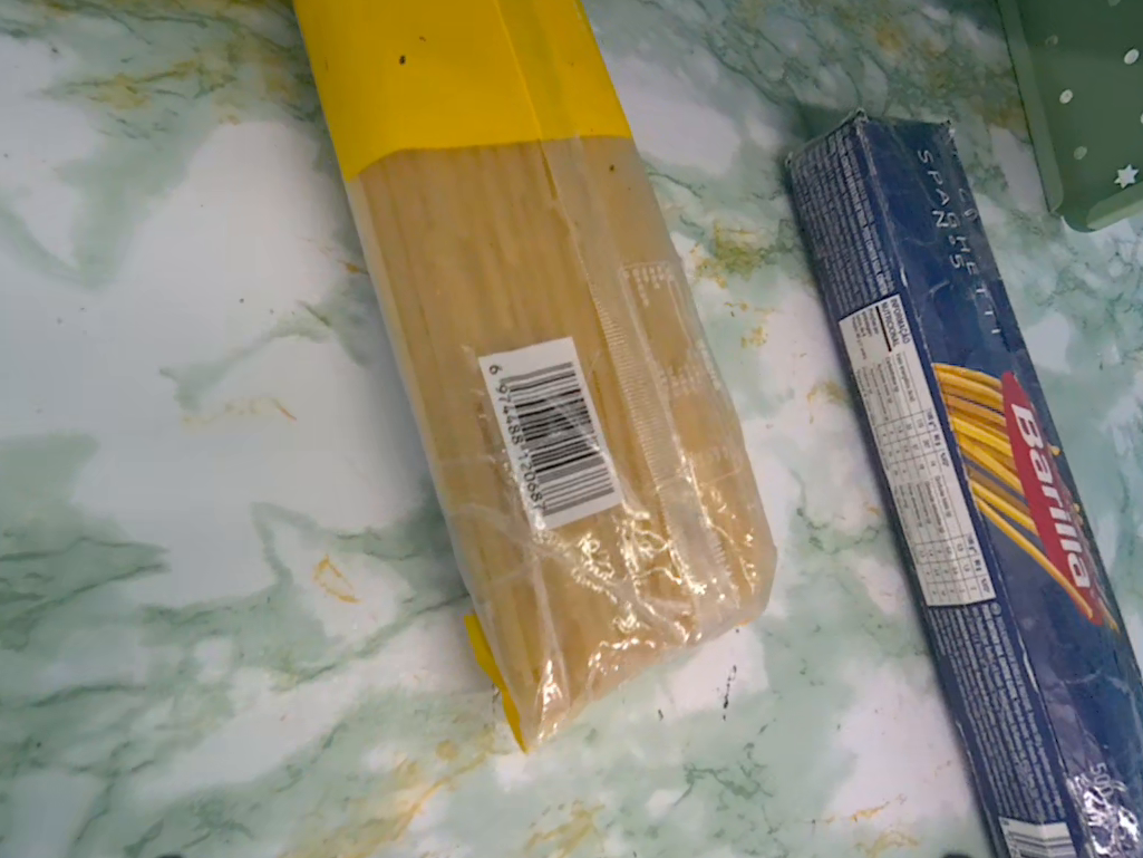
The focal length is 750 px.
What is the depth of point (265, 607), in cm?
16.1
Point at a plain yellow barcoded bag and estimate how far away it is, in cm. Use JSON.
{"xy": [553, 399], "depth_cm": 16.8}
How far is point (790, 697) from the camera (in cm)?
22.9
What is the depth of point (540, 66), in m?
0.186
